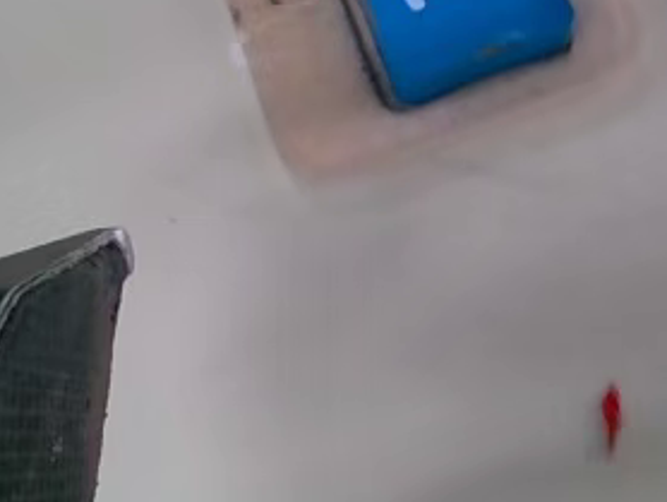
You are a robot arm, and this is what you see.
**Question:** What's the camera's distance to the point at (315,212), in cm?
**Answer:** Around 15.6 centimeters.

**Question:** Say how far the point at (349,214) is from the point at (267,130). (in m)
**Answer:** Around 0.021 meters.

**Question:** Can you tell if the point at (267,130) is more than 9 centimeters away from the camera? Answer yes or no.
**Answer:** Yes.

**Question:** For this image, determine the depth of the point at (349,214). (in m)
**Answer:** Around 0.155 meters.

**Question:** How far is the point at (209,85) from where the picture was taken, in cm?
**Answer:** Around 16.6 centimeters.

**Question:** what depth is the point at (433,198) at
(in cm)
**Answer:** Around 15.4 centimeters.

